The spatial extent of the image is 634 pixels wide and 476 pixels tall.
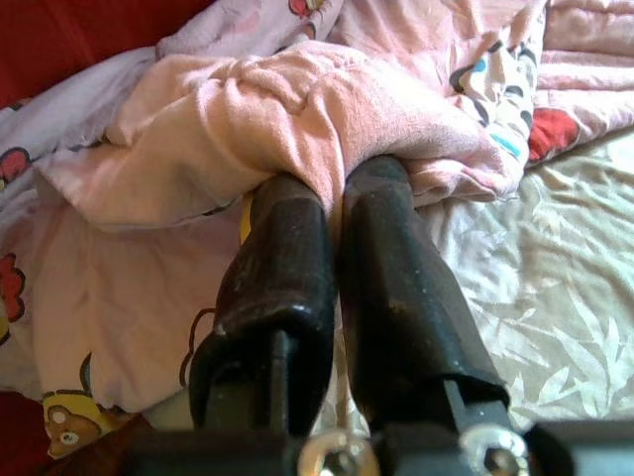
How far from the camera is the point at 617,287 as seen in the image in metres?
0.362

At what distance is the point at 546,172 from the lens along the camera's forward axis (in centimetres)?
41.9

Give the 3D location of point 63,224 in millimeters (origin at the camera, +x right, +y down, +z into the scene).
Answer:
(-205, -10, 321)

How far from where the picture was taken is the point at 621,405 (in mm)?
318

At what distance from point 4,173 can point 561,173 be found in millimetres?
548

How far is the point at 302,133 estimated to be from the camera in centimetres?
8.1

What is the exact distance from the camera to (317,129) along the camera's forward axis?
0.081 m

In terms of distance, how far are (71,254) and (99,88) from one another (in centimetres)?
19.1

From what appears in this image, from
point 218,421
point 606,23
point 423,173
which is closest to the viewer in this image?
point 218,421

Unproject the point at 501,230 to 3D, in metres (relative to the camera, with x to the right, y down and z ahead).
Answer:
(0.185, -0.006, 0.391)

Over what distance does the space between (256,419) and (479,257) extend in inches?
13.78

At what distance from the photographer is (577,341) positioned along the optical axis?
0.341 metres

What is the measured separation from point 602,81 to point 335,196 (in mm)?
516

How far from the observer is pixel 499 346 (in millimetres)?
338

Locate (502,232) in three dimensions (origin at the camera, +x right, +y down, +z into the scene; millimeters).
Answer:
(186, -4, 390)

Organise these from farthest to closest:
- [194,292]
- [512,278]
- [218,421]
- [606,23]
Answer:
[606,23] > [512,278] > [194,292] > [218,421]

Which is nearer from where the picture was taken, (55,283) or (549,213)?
(55,283)

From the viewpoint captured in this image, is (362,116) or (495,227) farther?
(495,227)

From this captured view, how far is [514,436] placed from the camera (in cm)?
5.7

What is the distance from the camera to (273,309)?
0.075 m

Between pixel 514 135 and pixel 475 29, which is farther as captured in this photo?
pixel 475 29

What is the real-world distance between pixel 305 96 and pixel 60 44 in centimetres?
40.5

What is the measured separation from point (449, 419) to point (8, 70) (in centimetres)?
45.8
